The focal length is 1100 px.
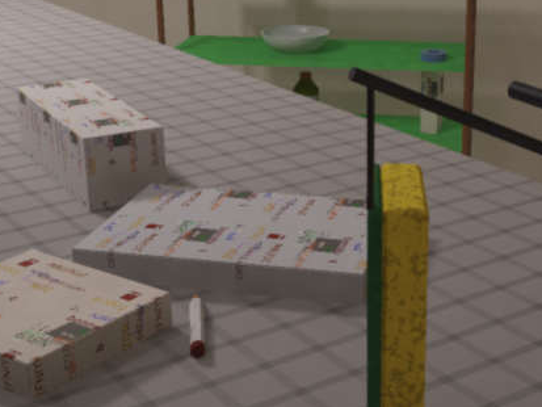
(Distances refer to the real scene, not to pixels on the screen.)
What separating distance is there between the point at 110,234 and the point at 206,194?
0.351ft

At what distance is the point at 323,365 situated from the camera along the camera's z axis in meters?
0.681

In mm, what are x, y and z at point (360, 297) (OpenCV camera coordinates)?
(62, 65, 759)

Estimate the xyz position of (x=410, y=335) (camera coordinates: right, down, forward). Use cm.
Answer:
(6.0, 5.7, 47.0)

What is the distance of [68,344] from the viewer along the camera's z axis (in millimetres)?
669

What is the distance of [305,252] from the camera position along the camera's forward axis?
2.600ft

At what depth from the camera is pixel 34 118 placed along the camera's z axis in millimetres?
1060

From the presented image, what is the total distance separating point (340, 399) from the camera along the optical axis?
0.641 metres

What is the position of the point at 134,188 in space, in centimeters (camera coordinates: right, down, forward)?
(-11.8, -1.3, 96.5)

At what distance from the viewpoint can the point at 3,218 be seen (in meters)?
0.943

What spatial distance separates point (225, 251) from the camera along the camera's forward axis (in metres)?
0.799

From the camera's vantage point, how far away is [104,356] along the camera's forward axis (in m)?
0.695

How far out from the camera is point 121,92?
1.342m
